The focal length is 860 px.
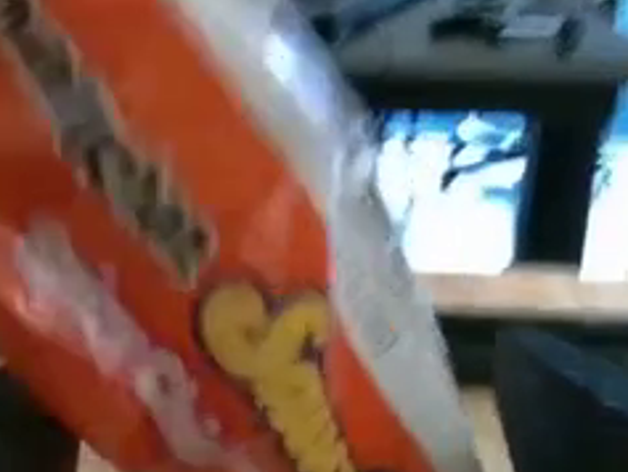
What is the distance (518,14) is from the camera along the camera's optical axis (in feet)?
3.120

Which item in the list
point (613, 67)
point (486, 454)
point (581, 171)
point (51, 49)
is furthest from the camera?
point (581, 171)

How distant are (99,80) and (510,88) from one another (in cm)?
80.0

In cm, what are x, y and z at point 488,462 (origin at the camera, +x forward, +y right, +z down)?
(51.6, 10.0, 13.1)

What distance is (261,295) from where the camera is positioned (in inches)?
2.99

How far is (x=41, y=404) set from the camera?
0.080 metres

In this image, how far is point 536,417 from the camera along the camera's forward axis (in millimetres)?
97

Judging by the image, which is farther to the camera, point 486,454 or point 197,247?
point 486,454

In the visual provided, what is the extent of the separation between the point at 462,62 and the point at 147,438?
796 mm

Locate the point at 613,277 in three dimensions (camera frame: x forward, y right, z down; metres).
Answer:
(0.737, 0.242, 0.033)

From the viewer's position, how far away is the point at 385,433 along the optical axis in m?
0.084

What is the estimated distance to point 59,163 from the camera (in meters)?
0.069

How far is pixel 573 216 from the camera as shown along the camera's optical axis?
5.287 ft

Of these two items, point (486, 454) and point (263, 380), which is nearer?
point (263, 380)

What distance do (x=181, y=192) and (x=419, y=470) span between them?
37mm

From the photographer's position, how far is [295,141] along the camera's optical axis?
0.249ft

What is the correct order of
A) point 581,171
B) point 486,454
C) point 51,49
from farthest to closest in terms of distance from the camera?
point 581,171, point 486,454, point 51,49

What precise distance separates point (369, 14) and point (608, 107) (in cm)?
27.6

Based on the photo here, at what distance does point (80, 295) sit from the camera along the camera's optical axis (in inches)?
2.88

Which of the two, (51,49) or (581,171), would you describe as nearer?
(51,49)

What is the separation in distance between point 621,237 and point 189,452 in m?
3.112

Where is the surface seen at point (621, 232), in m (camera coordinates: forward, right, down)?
(3.060, 1.034, -0.016)
